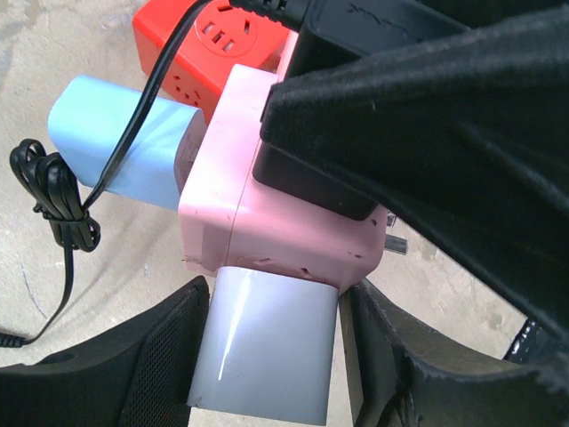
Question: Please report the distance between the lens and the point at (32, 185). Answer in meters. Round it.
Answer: about 0.13 m

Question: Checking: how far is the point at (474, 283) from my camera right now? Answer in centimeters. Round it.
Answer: about 28 cm

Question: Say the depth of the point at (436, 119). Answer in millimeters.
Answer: about 59 mm

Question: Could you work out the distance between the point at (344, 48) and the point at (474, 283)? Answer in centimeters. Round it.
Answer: about 27 cm

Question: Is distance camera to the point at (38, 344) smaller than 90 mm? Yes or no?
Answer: no

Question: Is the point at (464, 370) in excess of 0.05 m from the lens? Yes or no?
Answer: yes

